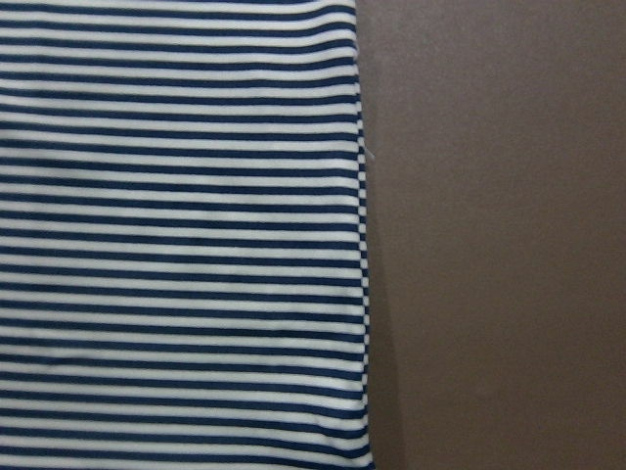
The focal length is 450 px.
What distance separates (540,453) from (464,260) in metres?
0.075

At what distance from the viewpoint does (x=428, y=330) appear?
0.165 m

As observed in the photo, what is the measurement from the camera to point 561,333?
166 mm

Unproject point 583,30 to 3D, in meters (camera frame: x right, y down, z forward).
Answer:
(0.102, -0.077, 0.171)

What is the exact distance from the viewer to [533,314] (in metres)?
0.166

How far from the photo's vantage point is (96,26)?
6.81 inches

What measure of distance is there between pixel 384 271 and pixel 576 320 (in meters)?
0.073

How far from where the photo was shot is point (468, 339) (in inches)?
6.49

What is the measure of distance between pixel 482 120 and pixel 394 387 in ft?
0.339

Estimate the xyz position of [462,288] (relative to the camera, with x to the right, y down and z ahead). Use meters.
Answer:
(0.054, 0.020, 0.166)

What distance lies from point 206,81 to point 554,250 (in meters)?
0.144

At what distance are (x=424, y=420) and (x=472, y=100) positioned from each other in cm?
11.9

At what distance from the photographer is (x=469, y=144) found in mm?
168

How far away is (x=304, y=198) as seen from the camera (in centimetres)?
16.6

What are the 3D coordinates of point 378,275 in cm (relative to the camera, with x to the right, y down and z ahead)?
(2.3, 1.5, 16.5)

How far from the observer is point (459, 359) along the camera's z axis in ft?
0.539

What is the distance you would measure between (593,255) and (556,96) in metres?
0.061

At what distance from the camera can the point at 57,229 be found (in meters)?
0.170
